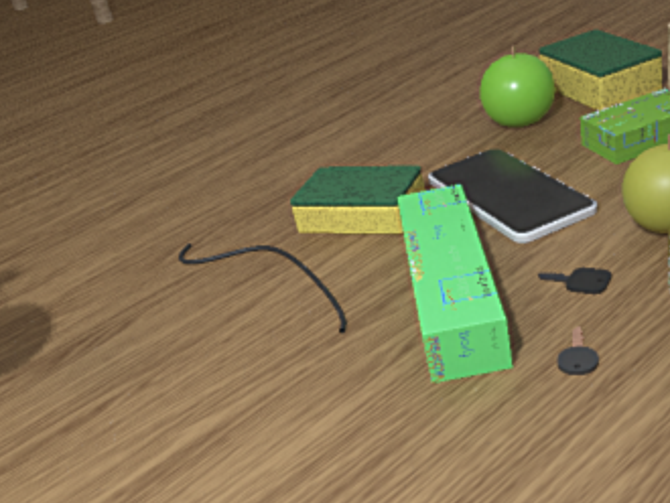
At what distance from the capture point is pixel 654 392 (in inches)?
18.12

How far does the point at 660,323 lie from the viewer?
51.2cm

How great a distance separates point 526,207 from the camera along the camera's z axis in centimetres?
65.7

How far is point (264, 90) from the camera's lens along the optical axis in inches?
42.16

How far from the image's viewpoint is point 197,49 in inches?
51.23
